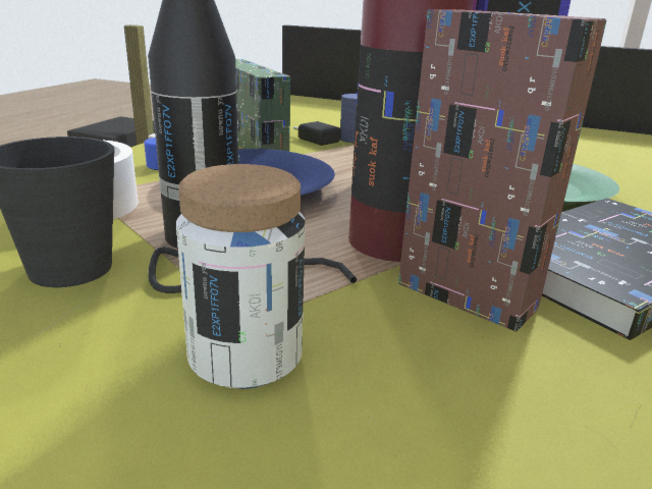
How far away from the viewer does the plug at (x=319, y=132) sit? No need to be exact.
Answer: 28 in
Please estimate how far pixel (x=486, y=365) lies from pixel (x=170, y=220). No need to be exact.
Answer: 10 in
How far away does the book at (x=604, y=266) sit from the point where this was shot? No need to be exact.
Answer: 15 in
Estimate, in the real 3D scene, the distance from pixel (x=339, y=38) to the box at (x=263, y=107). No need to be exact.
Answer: 17 in
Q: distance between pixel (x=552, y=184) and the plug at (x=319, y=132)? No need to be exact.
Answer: 17 in
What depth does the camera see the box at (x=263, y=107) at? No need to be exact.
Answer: 24 in
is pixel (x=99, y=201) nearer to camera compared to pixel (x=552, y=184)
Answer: nope
